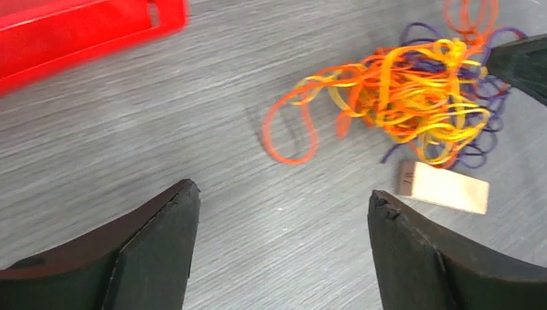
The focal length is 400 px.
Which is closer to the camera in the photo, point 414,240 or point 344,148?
point 414,240

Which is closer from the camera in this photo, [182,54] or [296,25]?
[182,54]

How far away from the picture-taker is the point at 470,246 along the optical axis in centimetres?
8.8

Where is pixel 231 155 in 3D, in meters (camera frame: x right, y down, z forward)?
(-0.023, 0.000, 0.223)

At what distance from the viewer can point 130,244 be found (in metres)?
0.089

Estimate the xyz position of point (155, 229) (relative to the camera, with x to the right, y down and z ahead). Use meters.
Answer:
(-0.030, 0.019, 0.103)

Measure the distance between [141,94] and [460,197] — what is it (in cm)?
22.3

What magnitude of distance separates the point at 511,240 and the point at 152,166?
29.2 cm

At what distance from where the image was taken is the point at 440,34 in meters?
0.295

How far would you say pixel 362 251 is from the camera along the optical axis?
25.7 cm

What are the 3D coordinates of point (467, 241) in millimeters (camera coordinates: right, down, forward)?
(46, 21, 91)

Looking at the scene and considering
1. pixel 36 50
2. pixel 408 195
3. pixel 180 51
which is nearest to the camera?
pixel 36 50

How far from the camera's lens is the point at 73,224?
0.621ft

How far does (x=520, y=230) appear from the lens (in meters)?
0.325

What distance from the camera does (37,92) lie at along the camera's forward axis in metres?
0.185

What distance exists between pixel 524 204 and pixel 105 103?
333 mm

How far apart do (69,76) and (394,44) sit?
20.7 centimetres

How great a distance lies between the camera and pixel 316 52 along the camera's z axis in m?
0.249

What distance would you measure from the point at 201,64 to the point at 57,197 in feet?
0.319

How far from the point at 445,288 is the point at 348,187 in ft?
0.591

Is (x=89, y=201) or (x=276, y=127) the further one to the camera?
(x=276, y=127)

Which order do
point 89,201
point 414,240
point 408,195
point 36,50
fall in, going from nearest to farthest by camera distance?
point 414,240, point 36,50, point 89,201, point 408,195

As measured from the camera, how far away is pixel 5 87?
0.508ft
